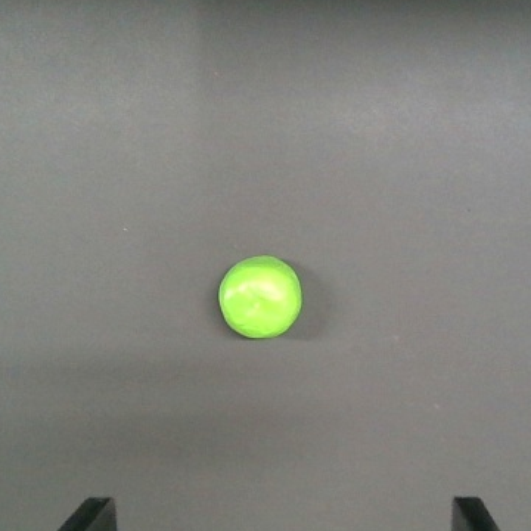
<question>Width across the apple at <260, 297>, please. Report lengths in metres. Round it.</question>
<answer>~0.08 metres</answer>
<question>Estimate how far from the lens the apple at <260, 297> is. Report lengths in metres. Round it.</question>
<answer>~0.51 metres</answer>
